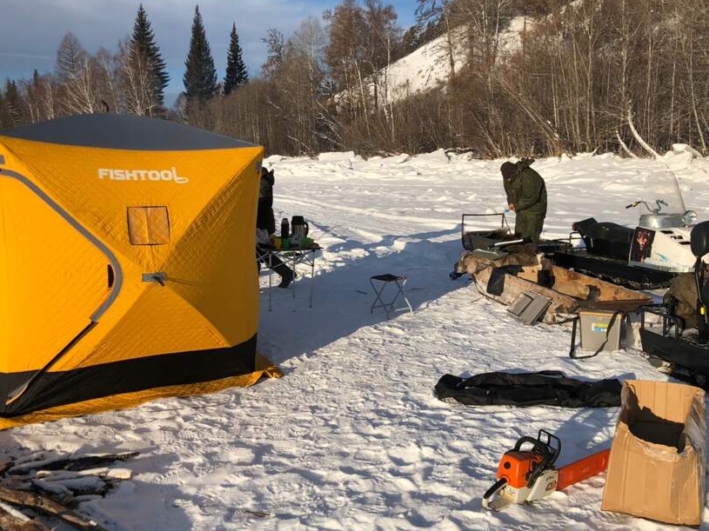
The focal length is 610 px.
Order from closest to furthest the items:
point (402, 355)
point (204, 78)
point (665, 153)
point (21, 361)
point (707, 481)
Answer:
point (707, 481) < point (21, 361) < point (402, 355) < point (665, 153) < point (204, 78)

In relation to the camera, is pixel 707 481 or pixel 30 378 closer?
pixel 707 481

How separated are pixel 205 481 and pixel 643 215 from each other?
6.28 m

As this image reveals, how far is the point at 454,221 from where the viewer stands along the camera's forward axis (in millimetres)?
14103

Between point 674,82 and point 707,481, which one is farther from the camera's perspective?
point 674,82

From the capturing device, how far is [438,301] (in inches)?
319

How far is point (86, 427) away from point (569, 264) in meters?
6.35

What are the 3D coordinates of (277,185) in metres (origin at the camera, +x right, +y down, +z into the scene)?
(-2.90, -3.03, 23.31)

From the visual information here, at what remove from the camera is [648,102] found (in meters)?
24.5

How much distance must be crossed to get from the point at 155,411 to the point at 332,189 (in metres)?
17.2

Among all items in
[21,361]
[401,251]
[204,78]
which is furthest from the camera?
[204,78]

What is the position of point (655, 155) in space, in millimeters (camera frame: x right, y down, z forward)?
(10458, -3805, 21167)

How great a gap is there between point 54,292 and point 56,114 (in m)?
42.7

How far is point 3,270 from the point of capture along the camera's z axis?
173 inches

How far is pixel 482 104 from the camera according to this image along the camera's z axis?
97.1 feet

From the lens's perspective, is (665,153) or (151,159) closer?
(151,159)

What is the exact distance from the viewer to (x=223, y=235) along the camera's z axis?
513 cm

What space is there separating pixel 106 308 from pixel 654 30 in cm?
2565

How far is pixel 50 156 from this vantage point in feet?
14.8

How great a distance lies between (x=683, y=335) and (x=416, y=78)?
133 feet

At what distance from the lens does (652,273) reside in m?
7.02

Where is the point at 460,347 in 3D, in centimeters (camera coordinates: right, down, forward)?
(109, 84, 624)

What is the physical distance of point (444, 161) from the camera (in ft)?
92.1
